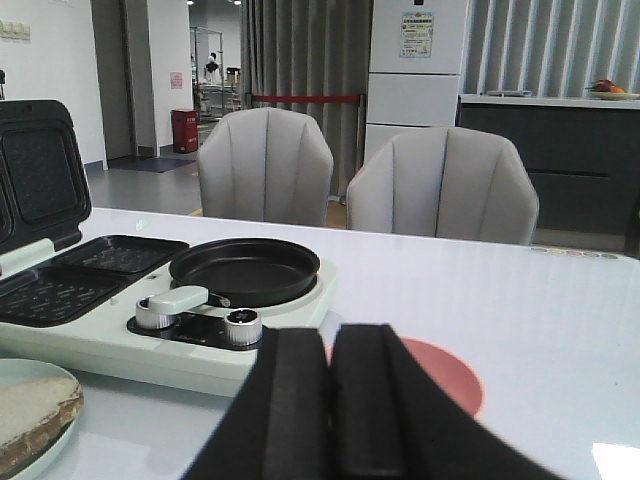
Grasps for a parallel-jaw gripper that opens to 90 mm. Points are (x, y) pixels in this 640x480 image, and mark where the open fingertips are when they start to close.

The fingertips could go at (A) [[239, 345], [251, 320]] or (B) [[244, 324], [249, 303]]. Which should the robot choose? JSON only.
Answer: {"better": "A", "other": "finger_hits_object"}

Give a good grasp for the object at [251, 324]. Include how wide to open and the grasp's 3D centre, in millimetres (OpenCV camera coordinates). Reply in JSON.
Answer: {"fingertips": [[211, 333], [272, 330]], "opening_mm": 52, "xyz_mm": [-65, 90, 426]}

